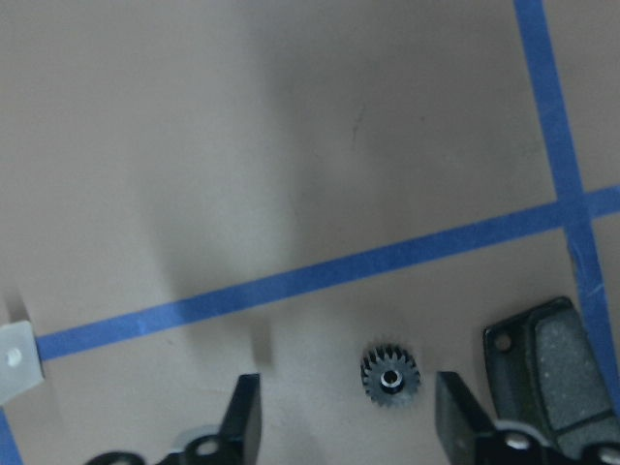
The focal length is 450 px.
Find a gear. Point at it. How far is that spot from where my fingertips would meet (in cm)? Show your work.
Where the fingertips would meet: pixel (347, 395), depth ≈ 16.0 cm
Gear: pixel (390, 375), depth ≈ 17.2 cm
Ahead = object depth - fingertip depth = 17.2 - 16.0 = 1.2 cm
Right of the fingertips ≈ 1.8 cm
Down from the fingertips ≈ -0.3 cm
Total distance = √(ahead² + right² + down²) = √(1.2² + 1.8² + (-0.3)²) = 2.2 cm
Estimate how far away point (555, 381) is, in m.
0.17
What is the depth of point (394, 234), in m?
0.17
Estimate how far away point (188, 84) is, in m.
0.16
